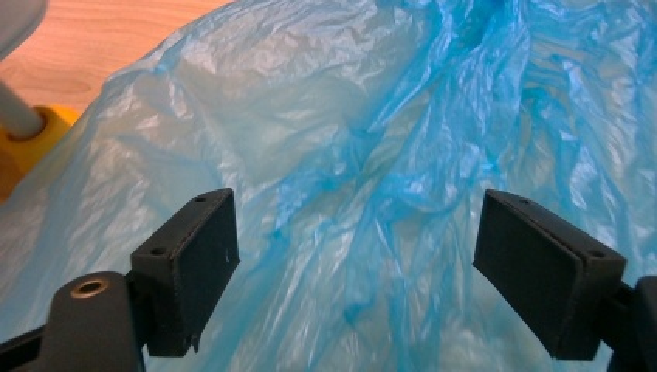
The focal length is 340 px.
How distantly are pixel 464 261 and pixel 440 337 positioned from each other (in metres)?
0.029

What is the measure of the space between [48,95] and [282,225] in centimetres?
16.2

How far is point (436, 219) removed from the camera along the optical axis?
0.441 feet

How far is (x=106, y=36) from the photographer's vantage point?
0.701ft

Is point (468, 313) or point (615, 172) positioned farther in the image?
point (615, 172)

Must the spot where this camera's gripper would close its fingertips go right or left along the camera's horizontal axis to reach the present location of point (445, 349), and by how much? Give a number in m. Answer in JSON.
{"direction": "right", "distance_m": 0.031}

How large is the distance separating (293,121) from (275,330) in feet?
0.302

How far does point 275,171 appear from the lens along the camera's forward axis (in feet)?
0.491

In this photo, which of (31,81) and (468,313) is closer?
(468,313)

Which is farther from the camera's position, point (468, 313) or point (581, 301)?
point (468, 313)

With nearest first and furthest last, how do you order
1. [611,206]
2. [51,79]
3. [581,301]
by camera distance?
[581,301] < [611,206] < [51,79]

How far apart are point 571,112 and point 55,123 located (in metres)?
0.235

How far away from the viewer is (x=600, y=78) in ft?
0.577

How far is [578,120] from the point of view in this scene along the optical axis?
0.161m

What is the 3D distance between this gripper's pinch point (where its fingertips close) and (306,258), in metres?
0.032

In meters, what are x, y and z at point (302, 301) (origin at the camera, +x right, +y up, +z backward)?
(-0.009, -0.042, -0.122)

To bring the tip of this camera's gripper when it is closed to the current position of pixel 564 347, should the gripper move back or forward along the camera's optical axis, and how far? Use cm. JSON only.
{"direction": "back", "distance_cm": 4.7}

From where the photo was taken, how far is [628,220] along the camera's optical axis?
0.445 feet

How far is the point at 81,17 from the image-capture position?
0.225 meters

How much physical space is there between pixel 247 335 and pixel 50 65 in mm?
204

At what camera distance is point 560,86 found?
0.172m

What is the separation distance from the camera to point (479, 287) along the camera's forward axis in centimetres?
12.3

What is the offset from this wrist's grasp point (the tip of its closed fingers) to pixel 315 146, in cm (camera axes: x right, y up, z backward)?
(-1.5, 2.4, -4.2)

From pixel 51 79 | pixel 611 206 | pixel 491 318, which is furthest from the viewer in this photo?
pixel 51 79

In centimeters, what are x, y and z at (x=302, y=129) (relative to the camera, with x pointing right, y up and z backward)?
(-1.2, 2.6, -15.8)

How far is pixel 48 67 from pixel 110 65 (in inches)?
1.50

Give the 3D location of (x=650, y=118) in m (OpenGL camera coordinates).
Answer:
(0.156, 0.033, -0.162)
